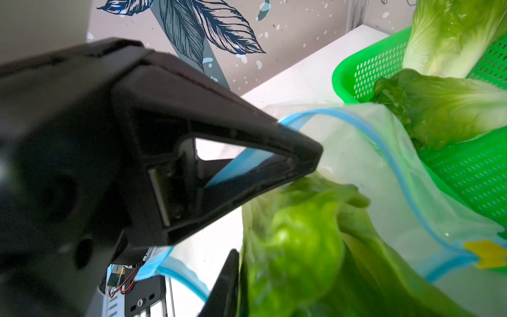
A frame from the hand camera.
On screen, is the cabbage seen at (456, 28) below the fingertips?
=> no
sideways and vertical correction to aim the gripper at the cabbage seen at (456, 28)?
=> 0.292 m to the right / 0.129 m up
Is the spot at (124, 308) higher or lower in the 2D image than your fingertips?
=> lower
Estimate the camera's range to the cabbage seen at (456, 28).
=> 0.258 m
